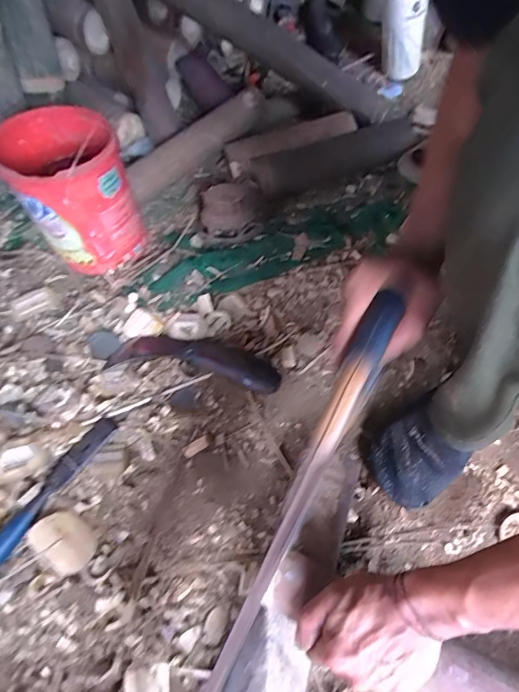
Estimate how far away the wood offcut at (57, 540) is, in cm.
46.1
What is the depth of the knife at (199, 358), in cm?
55.1
